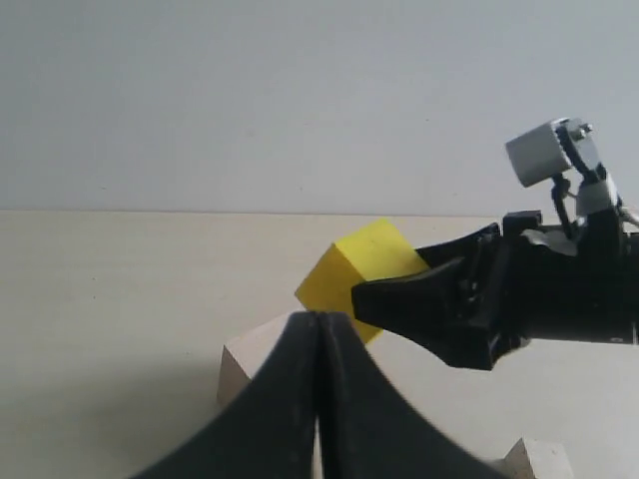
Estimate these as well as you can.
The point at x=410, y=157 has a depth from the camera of 27.5 inches.
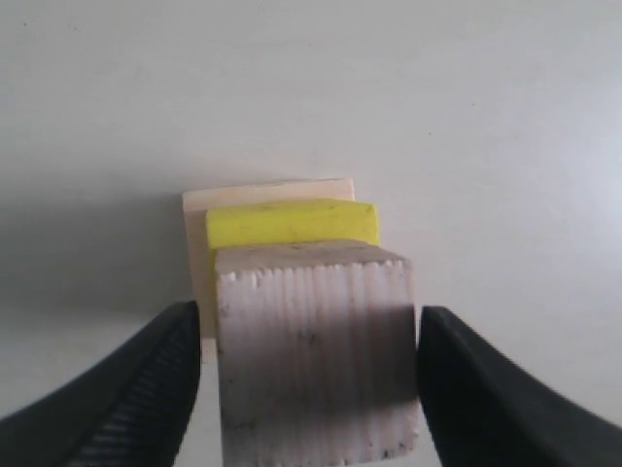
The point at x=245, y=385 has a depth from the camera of 4.4 inches.
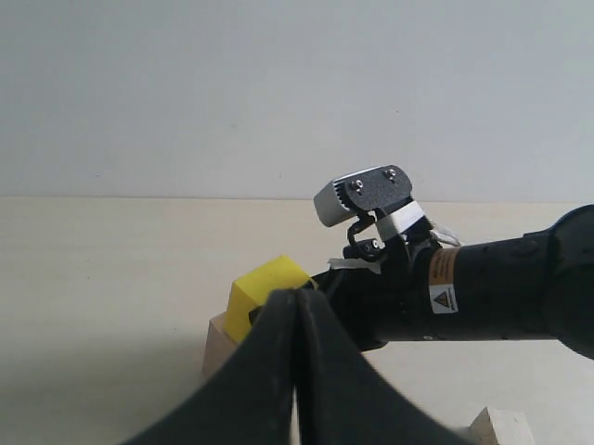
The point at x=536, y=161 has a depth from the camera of 31.6 inches.
